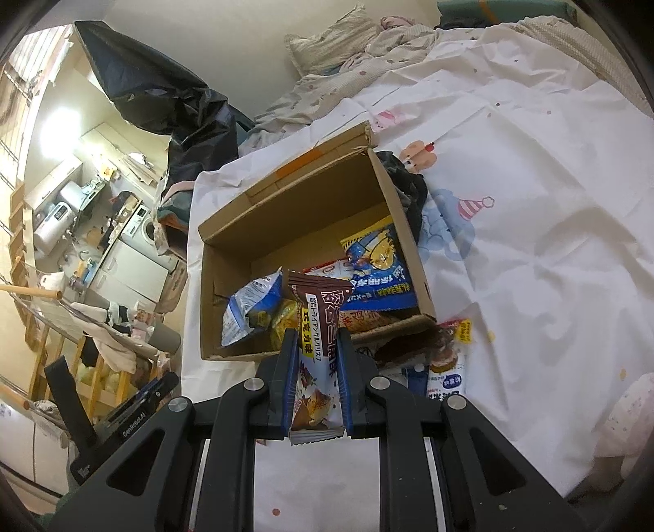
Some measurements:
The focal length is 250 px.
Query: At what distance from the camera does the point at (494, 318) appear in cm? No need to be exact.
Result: Maybe 19 cm.
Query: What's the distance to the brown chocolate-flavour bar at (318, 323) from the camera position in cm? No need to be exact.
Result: The camera is 11 cm from the brown chocolate-flavour bar at (318, 323).
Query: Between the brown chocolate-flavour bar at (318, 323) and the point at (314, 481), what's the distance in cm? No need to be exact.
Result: Best guess: 23 cm.
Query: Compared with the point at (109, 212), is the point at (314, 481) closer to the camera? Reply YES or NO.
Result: YES.
